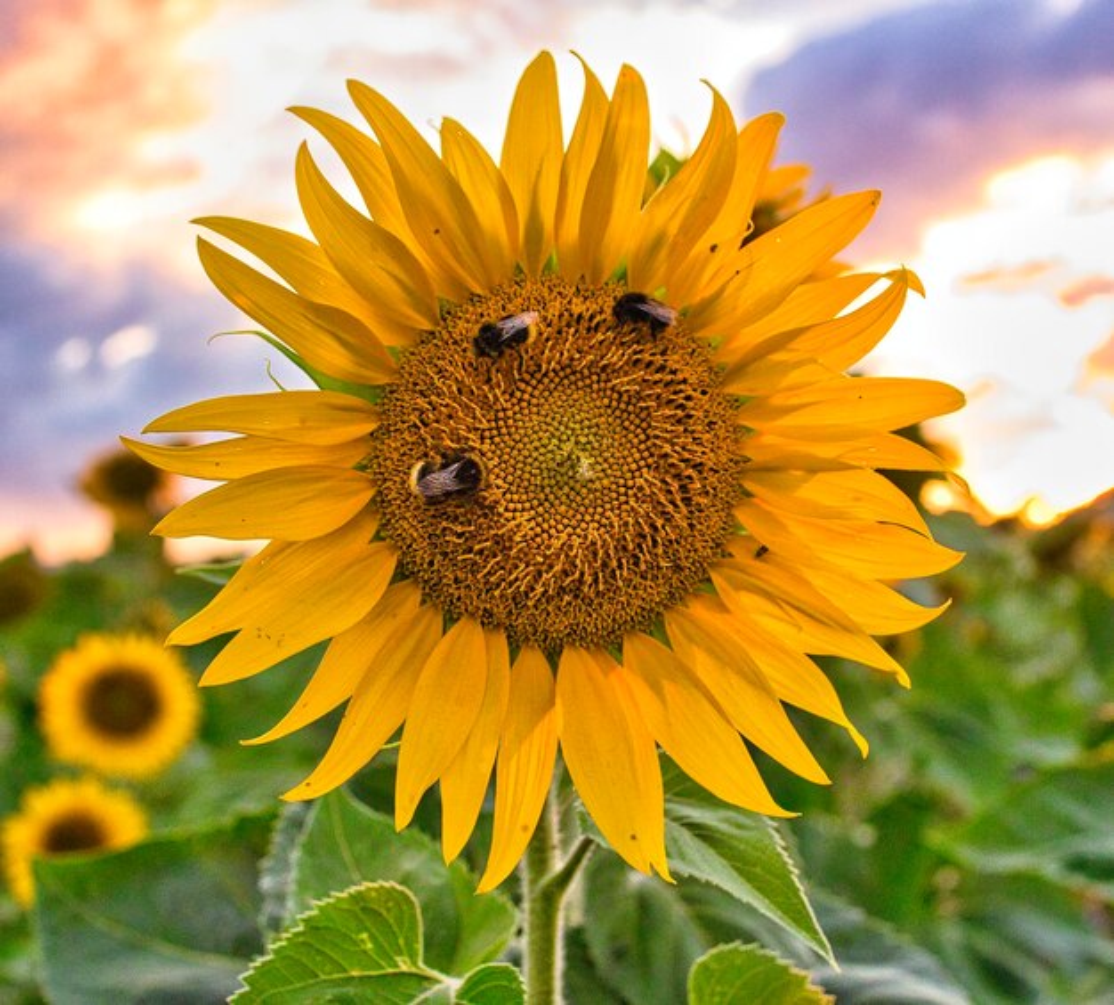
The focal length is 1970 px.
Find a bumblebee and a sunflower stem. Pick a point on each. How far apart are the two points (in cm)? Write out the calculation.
Bumblebee: pixel (445, 477), depth ≈ 43.2 cm
Sunflower stem: pixel (547, 906), depth ≈ 44.4 cm
Difference across the image ≈ 9.9 cm
Depth difference = 44.4 − 43.2 = 1.2 cm
Total distance = √(difference across the image² + depth difference²) = √(9.9² + 1.2²) = 10.0 cm
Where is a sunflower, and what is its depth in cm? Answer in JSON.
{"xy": [557, 466], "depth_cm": 44.8}
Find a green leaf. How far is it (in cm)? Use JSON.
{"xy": [410, 865], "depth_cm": 48.2}
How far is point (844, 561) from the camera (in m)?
0.438
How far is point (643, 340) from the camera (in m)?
0.445
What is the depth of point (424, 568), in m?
0.448
